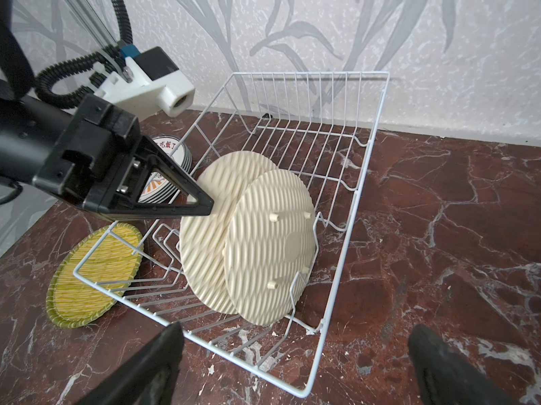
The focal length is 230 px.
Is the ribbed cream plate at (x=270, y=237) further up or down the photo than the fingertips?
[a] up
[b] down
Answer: a
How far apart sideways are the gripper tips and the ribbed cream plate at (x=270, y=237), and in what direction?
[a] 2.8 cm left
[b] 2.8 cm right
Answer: a
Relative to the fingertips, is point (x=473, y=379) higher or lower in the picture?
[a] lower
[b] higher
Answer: a
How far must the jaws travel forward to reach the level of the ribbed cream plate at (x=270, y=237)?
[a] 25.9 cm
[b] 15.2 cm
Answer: b
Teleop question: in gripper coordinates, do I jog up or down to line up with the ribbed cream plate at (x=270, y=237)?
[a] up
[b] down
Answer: b
